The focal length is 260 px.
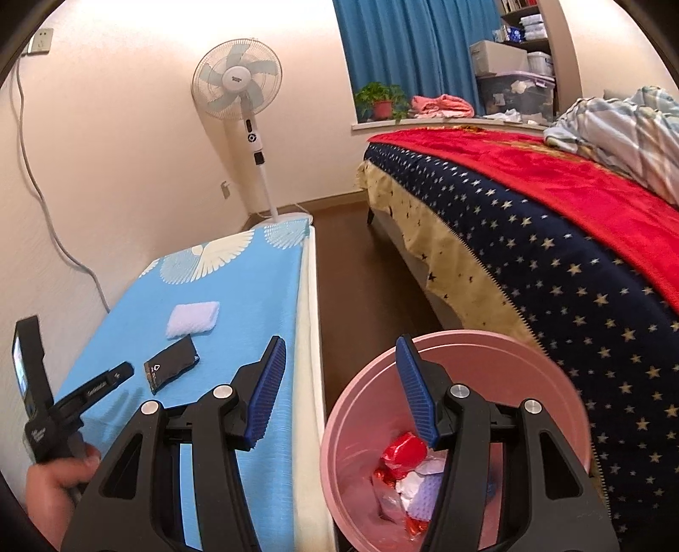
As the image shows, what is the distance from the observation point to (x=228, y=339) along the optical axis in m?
0.308

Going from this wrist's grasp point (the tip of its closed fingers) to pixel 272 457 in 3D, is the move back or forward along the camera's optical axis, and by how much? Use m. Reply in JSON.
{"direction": "forward", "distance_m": 0.039}

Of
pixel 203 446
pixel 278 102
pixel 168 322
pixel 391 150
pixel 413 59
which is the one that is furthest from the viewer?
pixel 413 59

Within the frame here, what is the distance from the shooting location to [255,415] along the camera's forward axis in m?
0.073

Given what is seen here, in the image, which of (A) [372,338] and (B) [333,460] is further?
(A) [372,338]

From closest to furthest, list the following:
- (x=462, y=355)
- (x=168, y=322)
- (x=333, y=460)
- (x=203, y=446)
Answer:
(x=203, y=446) < (x=333, y=460) < (x=462, y=355) < (x=168, y=322)

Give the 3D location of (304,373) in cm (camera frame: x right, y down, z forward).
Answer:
(-3.4, 9.2, 24.3)

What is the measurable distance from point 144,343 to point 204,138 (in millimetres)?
1109

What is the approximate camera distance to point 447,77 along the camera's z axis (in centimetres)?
164.4

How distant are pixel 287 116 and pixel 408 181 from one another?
1.123 m

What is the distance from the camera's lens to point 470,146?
434 millimetres

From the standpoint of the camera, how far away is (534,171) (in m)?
0.260

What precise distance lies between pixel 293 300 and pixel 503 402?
29.3cm

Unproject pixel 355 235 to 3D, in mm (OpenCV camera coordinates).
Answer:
(83, -213, 1286)

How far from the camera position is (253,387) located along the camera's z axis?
3.23 inches

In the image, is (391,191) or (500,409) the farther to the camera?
(391,191)

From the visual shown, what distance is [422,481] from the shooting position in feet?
0.971

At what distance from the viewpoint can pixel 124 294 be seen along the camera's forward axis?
46.2 centimetres

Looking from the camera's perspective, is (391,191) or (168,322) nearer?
(168,322)

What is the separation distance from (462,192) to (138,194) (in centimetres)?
79.5

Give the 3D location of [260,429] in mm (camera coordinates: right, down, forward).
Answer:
(-27, 51, 75)

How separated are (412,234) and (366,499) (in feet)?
1.756

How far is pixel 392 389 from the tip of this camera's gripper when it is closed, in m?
0.165

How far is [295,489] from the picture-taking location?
147 mm

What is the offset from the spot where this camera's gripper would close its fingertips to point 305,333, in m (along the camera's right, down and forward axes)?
(-0.039, 0.025, 0.162)

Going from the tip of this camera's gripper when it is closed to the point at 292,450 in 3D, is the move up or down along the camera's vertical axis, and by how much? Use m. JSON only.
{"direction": "down", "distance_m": 0.101}

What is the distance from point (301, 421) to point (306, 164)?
1.511m
